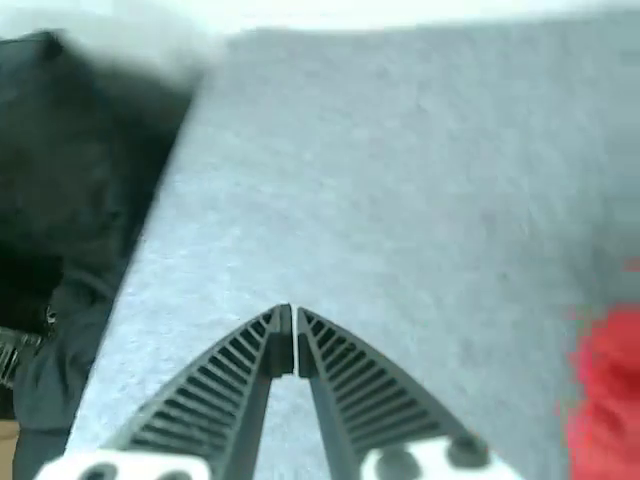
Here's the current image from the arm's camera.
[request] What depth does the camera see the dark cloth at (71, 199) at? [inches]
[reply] Maybe 18.5 in.
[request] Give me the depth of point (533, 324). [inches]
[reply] I'd estimate 11.7 in.
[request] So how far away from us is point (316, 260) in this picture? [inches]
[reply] It's roughly 14.7 in from the lens.
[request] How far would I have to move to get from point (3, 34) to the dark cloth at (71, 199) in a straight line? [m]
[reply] Roughly 0.279 m.
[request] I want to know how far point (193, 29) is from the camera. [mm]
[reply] Close to 508 mm.
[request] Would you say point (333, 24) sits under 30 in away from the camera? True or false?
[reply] True.
